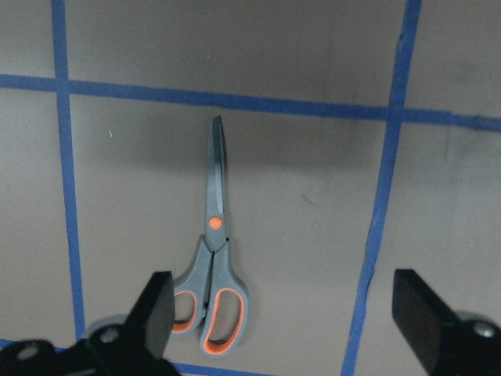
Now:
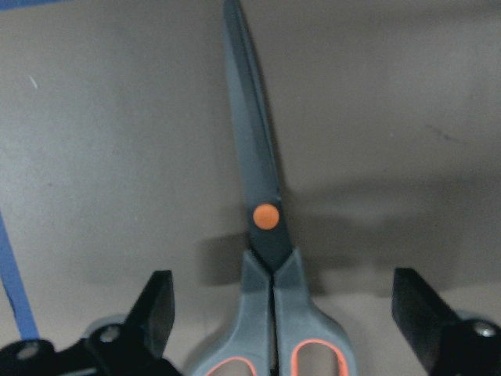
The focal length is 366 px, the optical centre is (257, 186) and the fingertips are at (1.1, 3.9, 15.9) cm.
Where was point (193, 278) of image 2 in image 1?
[172, 247]
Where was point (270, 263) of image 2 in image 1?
[213, 246]
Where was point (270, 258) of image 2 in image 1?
[214, 243]
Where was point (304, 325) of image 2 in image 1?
[225, 280]
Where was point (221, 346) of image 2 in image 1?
[181, 283]
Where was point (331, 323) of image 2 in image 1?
[239, 281]
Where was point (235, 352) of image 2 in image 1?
[187, 288]
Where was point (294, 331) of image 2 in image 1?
[219, 282]
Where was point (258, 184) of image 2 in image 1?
[215, 207]
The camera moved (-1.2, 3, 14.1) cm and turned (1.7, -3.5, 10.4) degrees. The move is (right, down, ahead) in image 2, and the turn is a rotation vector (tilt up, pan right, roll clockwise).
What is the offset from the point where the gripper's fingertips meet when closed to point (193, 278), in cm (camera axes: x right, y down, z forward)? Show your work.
Match in image 1: (172, 247)
Lens distortion: small
With the camera's turn undone = (172, 247) rotated by (-1.7, 3.5, -10.4) degrees = (208, 270)
Shift in x = 208 − 193 = 15 px
Pixels from centre = 208 − 257 = -49 px
Depth = (focal length × move right − pixels from centre × move ahead) / shift = (366 × (-1.2) − (-49) × 14.1) / 15 = (-439.2 − (-690.9)) / 15 = 251.7 / 15 = 16.8 cm
Right of the camera = (x − centre x) × depth / focal length = (193 − 257) × 16.8 / 366 = -2.9 cm
Down from the camera = (y − centre y) × depth / focal length = (278 − 186) × 16.8 / 366 = 4.2 cm
From the fingertips = (right, down, depth) − fingertips = (-2.9, 4.2, 16.8) − (1.1, 3.9, 15.9) = (-4.0, 0.3, 0.9) cm
If I closed now, would that point be between the fingertips? maybe
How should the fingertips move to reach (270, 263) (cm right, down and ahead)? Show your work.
Match in image 1: (213, 246)
Lens distortion: small
With the camera's turn undone = (213, 246) rotated by (-1.7, 3.5, -10.4) degrees = (248, 262)
Shift in x = 248 − 270 = -22 px
Pixels from centre = 248 − 257 = -9 px
Depth = (focal length × move right − pixels from centre × move ahead) / shift = (366 × (-1.2) − (-9) × 14.1) / (-22) = (-439.2 − (-126.9)) / (-22) = -312.3 / (-22) = 14.2 cm
Right of the camera = (x − centre x) × depth / focal length = (270 − 257) × 14.2 / 366 = 0.5 cm
Down from the camera = (y − centre y) × depth / focal length = (263 − 186) × 14.2 / 366 = 3.0 cm
From the fingertips = (right, down, depth) − fingertips = (0.5, 3.0, 14.2) − (1.1, 3.9, 15.9) = (-0.6, -0.9, -1.7) cm
If I closed now, would that point be between the fingertips? maybe
